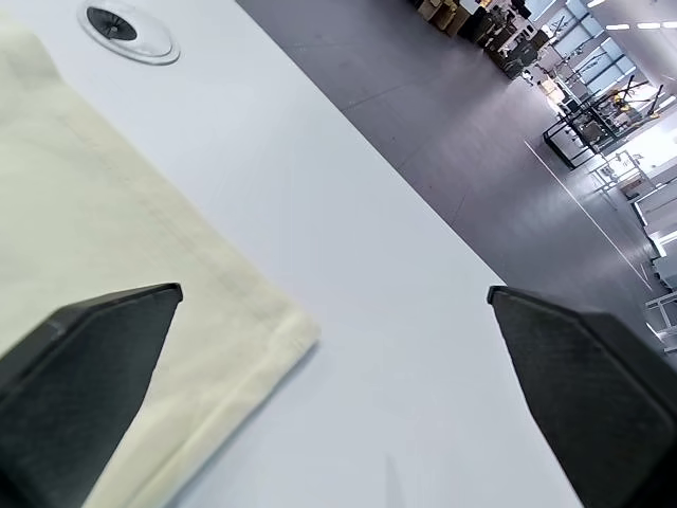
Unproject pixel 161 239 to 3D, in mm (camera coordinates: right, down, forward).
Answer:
(-92, -17, 168)

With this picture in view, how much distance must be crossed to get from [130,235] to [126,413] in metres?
0.112

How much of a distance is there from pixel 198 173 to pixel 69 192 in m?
0.067

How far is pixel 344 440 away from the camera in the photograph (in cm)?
17.1

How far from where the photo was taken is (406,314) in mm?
245

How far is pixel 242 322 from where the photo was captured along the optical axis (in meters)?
0.170

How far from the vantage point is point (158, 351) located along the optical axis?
89 millimetres

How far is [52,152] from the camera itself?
15.8 cm

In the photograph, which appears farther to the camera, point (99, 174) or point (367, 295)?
point (367, 295)

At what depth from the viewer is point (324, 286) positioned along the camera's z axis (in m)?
0.214

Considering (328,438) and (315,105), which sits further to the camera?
(315,105)

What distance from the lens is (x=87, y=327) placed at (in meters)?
0.062

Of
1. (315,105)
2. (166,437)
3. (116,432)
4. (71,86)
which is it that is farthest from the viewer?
(315,105)

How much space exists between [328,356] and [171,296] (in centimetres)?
11.4

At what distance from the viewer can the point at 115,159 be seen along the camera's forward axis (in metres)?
0.175

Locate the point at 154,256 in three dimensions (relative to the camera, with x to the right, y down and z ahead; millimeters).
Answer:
(-92, -8, 162)

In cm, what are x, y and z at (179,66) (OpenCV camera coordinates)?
(-11.8, -15.2, 23.7)

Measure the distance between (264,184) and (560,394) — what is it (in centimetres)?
20.7

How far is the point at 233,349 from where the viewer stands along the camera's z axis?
161mm

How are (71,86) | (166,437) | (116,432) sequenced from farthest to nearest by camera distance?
(71,86) → (166,437) → (116,432)

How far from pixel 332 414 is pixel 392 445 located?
0.142 feet

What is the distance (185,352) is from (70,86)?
0.552ft
